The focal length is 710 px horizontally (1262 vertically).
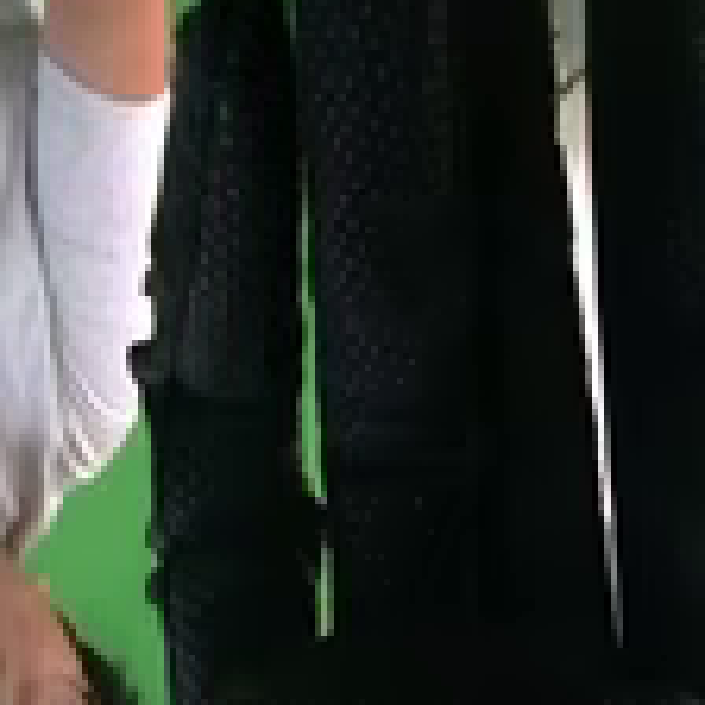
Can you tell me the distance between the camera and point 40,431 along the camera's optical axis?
655 mm

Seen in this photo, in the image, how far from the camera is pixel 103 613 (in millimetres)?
1231

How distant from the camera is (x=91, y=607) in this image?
1220 mm

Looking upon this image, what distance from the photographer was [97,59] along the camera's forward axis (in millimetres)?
541

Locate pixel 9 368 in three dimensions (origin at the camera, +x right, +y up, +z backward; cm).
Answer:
(-27.2, -0.6, -62.7)

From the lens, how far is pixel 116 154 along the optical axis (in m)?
0.568

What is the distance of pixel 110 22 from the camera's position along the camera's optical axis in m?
0.530

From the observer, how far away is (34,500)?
67.1 cm

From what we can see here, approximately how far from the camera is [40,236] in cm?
61.4

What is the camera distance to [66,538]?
1190 mm
